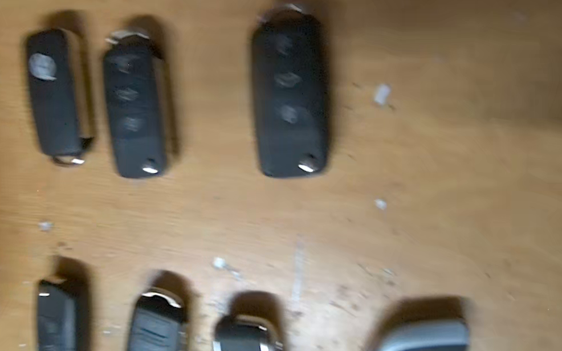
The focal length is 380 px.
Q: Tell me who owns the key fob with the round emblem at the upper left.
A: Can't tell from the photo.
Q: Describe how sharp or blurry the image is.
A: Blurry and low resolution.
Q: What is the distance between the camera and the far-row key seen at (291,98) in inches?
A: ~6.3 inches
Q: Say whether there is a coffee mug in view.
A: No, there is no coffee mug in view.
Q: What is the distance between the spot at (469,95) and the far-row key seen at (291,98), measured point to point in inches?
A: ~2.7 inches
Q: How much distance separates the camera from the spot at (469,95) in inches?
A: ~6.5 inches
